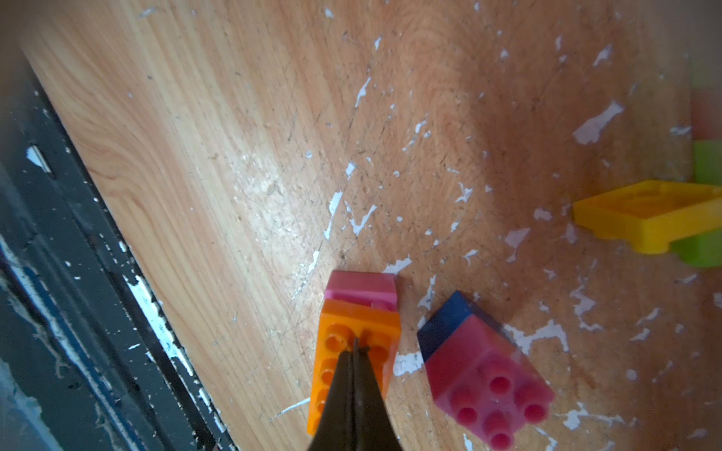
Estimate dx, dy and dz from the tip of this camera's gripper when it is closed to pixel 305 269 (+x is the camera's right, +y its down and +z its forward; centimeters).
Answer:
(-2.5, -2.8, 3.4)

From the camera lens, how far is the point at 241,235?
12.7 cm

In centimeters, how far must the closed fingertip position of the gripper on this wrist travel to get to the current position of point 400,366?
5.3

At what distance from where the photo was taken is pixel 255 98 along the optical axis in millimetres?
113

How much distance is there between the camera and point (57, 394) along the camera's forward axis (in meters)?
0.16

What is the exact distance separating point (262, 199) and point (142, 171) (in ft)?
0.20

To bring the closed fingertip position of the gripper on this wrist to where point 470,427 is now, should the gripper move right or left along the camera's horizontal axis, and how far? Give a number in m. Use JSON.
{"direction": "right", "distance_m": 0.041}

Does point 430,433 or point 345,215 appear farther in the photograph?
point 430,433

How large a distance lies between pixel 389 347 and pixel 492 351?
0.118 ft

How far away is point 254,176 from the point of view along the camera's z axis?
4.75 inches

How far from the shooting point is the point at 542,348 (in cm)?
12.9

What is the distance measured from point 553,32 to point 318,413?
170 millimetres

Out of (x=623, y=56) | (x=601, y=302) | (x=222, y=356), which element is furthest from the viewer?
(x=222, y=356)

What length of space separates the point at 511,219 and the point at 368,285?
72mm

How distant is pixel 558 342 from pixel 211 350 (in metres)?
0.18

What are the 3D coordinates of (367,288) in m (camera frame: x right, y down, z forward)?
(0.006, 0.028, 0.111)

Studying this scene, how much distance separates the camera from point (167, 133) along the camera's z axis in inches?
4.71

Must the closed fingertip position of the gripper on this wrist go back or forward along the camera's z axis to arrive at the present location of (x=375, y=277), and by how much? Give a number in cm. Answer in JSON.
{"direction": "forward", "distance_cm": 2.6}

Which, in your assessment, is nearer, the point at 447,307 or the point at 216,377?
the point at 447,307

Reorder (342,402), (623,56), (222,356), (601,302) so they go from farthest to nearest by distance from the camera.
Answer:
1. (222,356)
2. (601,302)
3. (623,56)
4. (342,402)

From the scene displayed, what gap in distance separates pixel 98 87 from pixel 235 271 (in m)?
0.10

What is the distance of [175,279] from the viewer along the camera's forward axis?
0.445ft

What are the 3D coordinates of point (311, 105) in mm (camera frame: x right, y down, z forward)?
(-19, -48, 112)

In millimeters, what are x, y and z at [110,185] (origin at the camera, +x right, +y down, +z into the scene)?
(-122, -16, 127)

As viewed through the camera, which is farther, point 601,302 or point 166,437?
point 166,437

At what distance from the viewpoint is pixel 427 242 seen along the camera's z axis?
0.399 ft

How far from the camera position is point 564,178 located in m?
0.11
